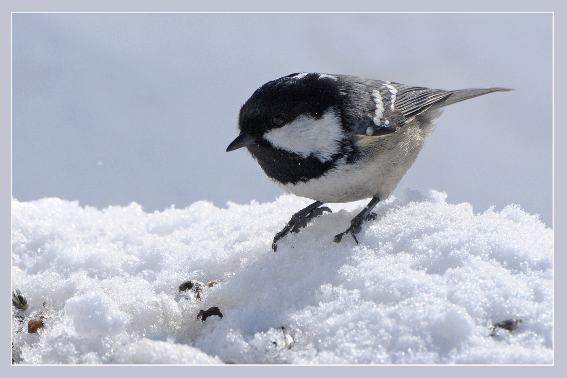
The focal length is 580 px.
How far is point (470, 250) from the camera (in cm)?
18.2
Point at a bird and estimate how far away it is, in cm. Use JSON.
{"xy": [340, 138], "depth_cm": 20.3}
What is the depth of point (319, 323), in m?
0.167
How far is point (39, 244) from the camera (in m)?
0.240
